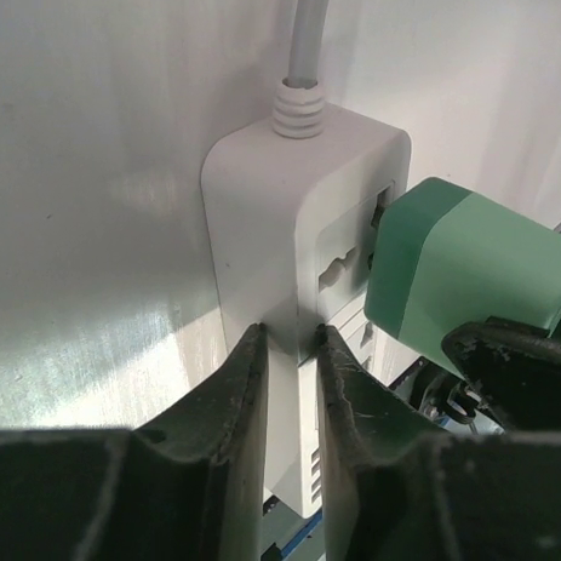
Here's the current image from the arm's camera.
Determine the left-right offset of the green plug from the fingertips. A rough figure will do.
right by 4 centimetres
